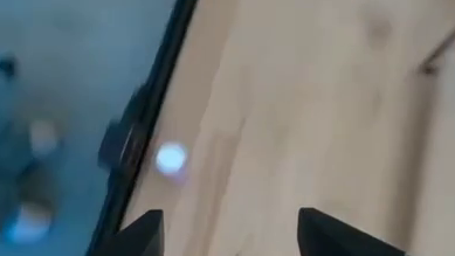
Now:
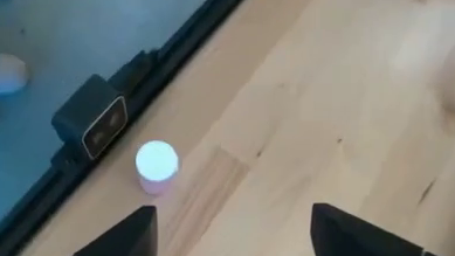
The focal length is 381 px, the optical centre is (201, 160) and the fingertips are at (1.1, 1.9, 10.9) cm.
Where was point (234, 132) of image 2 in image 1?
[221, 115]
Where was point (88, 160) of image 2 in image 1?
[129, 177]
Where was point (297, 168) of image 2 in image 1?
[274, 123]
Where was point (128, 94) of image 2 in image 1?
[138, 122]
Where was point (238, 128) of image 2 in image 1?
[221, 112]
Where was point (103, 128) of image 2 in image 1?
[130, 152]
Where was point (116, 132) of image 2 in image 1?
[140, 150]
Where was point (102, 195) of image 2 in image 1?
[148, 196]
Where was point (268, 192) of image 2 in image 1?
[259, 149]
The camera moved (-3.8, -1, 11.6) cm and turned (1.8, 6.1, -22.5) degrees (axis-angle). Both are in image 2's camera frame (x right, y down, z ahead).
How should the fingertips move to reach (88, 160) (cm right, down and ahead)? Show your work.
Same point in image 1: (129, 177)
Lens distortion: small
Without the rotation = (129, 177) rotated by (-1.8, -6.1, 22.5) degrees = (84, 152)
Parallax in y = 152 - 160 = -8 px, too small to triangulate
Estimated depth: about 28.3 cm
Right of the camera = (x - centre x) * depth / focal length = (88 - 201) * 28.3 / 381 = -8.4 cm
Down from the camera = (y - centre y) * depth / focal length = (160 - 160) * 28.3 / 381 = 0.0 cm
From the fingertips = (right, down, depth) - fingertips = (-8.4, 0.0, 28.3) - (1.1, 1.9, 10.9) = (-9.5, -1.9, 17.4) cm
Between the fingers? no
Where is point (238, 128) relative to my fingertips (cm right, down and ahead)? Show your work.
Same point in image 1: (221, 112)
Lens distortion: small
Without the rotation = (221, 112) rotated by (-1.8, -6.1, 22.5) degrees = (196, 127)
Parallax in x = 196 - 238 = -42 px
Pixels from centre = 196 - 201 = -5 px
Depth = (focal length * move right - pixels from centre * move ahead) / parallax = (381 * (-3.8) - (-5) * 11.6) / (-42) = (-1447.8 - (-58)) / (-42) = -1389.8 / (-42) = 33.1 cm
Right of the camera = (x - centre x) * depth / focal length = (238 - 201) * 33.1 / 381 = 3.2 cm
Down from the camera = (y - centre y) * depth / focal length = (128 - 160) * 33.1 / 381 = -2.8 cm
From the fingertips = (right, down, depth) - fingertips = (3.2, -2.8, 33.1) - (1.1, 1.9, 10.9) = (2.1, -4.7, 22.2) cm
Between the fingers? no
